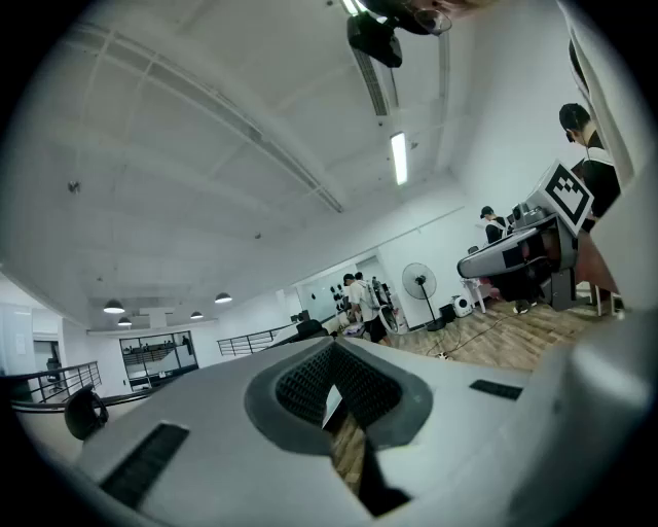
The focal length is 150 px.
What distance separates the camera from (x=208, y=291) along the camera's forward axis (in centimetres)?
531.9

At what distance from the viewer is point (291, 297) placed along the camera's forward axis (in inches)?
240.19

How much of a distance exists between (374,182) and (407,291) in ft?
8.588

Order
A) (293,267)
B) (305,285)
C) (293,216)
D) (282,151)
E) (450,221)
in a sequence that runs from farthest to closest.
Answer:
(305,285) > (293,267) > (293,216) > (450,221) > (282,151)

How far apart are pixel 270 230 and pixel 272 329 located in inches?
128.25

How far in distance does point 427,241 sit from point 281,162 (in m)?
3.316

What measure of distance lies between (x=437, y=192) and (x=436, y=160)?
774mm

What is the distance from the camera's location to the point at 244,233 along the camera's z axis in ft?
12.103

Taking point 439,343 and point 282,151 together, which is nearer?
point 282,151

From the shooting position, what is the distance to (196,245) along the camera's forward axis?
3151 mm

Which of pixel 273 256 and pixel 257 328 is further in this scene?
pixel 257 328

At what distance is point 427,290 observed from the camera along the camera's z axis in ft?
9.504

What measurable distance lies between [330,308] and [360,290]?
12.827 ft

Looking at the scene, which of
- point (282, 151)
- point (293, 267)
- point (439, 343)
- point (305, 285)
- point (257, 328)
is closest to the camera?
point (282, 151)

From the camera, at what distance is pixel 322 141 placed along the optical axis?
2.029 meters

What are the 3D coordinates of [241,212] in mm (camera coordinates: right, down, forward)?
(-1931, -1036, 2956)

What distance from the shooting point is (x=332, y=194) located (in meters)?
3.181

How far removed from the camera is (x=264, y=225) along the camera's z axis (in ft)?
12.268

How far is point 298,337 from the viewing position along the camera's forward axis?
1.631 m

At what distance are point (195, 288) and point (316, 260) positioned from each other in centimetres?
489.8

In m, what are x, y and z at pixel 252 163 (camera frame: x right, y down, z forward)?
(-1.237, -1.529, 2.033)

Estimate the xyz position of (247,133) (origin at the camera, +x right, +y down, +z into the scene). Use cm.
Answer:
(-104.9, -158.8, 146.2)
